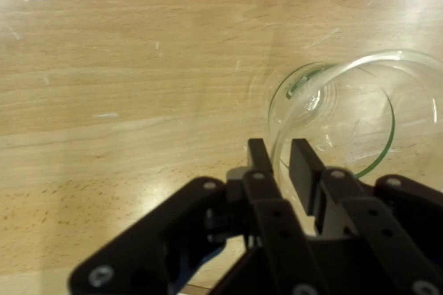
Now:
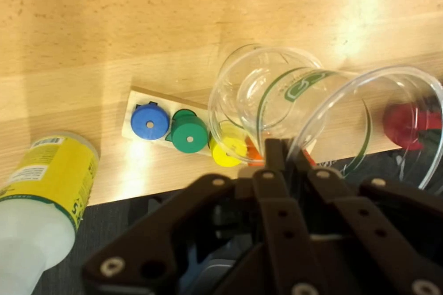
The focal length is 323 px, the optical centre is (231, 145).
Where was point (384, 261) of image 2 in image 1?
on the gripper
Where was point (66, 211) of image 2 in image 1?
out of view
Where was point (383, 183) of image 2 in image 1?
on the gripper
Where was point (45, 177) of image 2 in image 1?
out of view
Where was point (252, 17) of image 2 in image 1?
hidden
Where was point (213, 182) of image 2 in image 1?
on the gripper
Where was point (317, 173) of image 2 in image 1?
on the gripper
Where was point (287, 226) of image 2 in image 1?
on the gripper
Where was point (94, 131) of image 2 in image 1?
out of view
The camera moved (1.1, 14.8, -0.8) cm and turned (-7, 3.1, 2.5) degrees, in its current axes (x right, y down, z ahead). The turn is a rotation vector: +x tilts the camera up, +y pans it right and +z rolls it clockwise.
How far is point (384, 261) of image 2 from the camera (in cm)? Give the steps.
In image 1: it moves with the camera, so can't triangulate
Depth by eye: about 7.9 cm
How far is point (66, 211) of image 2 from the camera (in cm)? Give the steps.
In image 1: out of view, so can't triangulate
Depth by eye: about 25.3 cm
